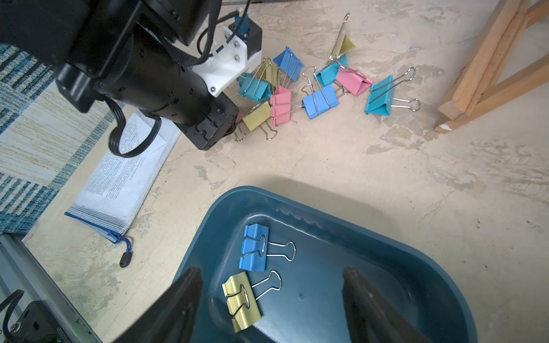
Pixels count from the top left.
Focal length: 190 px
Going from the yellow clip at (242, 300) to the blue clip at (254, 252), what are the camera-frame left/right, up/down and forward/back distances? Measure in m. A rough figure will do. Right: 0.01 m; up: 0.04 m; forward: 0.02 m
Looking at the gripper camera image, is the yellow clip at (242, 300) narrower than 0.02 m? (yes/no) No
